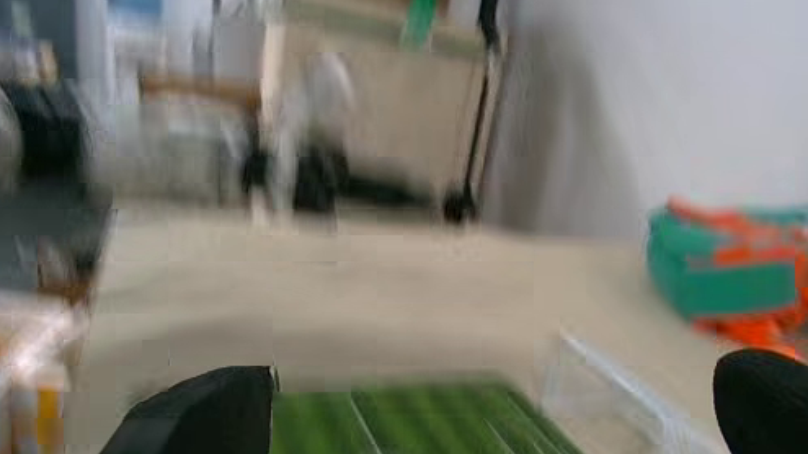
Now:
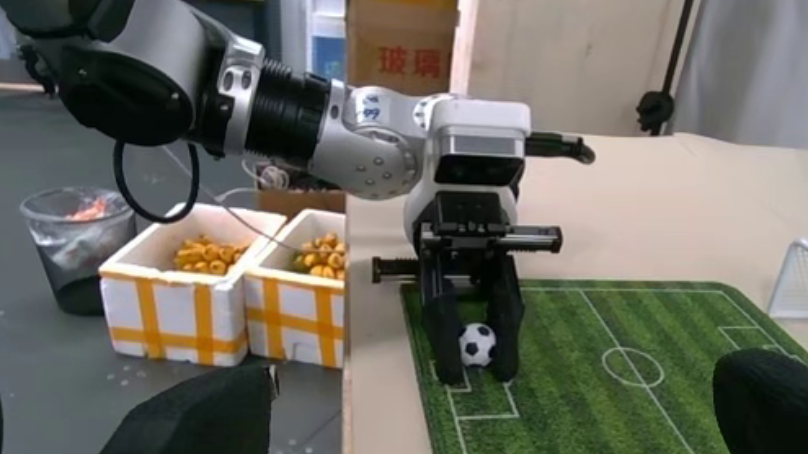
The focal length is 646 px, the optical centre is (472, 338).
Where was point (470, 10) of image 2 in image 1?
[272, 98]
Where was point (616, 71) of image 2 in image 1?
[417, 167]
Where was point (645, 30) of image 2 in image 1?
[443, 130]
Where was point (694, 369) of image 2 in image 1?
out of view
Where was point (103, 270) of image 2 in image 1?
out of view
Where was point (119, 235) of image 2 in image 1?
out of view
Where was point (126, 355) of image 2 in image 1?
out of view
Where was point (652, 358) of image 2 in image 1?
out of view
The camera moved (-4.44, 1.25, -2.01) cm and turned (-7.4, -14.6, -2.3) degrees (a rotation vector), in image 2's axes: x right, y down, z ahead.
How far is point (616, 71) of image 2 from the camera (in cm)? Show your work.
Same point in image 1: (417, 167)
Lens distortion: small
Without the rotation = (417, 167) rotated by (7.4, 14.6, 2.3) degrees = (593, 72)
Disparity in x = 593 - 616 = -23 px
Pixels from centre = 593 - 472 = 121 px
Depth = (focal length * move right - pixels from centre * move ahead) / disparity = (646 * (-4.44) - 121 * (-2.01)) / (-23) = (-2868.24 - (-243.21)) / (-23) = -2625.03 / (-23) = 114.1 cm
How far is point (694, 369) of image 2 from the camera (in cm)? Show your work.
Same point in image 1: out of view, so can't triangulate
Depth by eye ~ 35.0 cm
